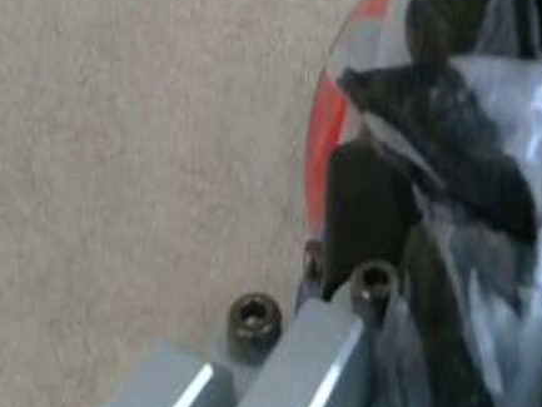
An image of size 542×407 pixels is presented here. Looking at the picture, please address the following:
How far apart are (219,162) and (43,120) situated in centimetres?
11.7

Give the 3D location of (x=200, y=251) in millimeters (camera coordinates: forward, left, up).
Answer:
(440, 48, -24)

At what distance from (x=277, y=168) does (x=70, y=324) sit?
15.9cm

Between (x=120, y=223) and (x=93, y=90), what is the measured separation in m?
0.070

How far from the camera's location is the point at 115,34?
1.419ft

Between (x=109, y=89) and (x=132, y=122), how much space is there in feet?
0.073

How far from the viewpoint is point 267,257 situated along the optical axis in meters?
0.453

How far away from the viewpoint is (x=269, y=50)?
464 millimetres

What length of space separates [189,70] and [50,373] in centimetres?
17.5

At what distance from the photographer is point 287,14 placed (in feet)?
1.540

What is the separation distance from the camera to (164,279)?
1.417ft

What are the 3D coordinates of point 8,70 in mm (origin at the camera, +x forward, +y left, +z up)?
(407, 167, 65)

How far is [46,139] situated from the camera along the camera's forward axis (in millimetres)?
413

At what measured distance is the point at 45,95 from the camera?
414 mm

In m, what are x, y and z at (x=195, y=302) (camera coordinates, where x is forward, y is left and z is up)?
(0.436, 0.050, -0.050)

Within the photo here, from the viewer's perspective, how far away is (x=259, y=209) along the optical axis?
454 millimetres

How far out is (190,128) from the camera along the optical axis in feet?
1.457

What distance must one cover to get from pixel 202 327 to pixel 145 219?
68mm
